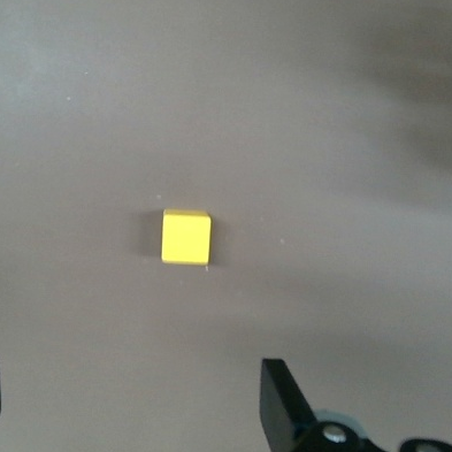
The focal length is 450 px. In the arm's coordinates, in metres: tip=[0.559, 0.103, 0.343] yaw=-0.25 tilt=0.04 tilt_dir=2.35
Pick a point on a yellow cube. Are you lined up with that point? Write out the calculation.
Yellow cube: at (188, 228)
Spot straight below the gripper: (161, 237)
Error right in the picture ≈ 0.028 m
Error up in the picture ≈ 0.009 m
Picture right, in the arm's axes = (cos(yaw), sin(yaw)) = (cos(-0.25), sin(-0.25)) = (0.969, -0.247)
Picture up, in the arm's axes = (-sin(yaw), cos(yaw)) = (0.247, 0.969)
Move = error right · picture right + error up · picture up = 0.028 · (0.969, -0.247) + 0.009 · (0.247, 0.969) = (0.029, 0.002) m
Goal = tip + move = (0.559, 0.103) + (0.029, 0.002) = (0.588, 0.105) m
Distance to move = √(0.029² + 0.002²) = 0.029 m
Lined up (within 0.02 m)? 0.029 ≥ 0.02, so no
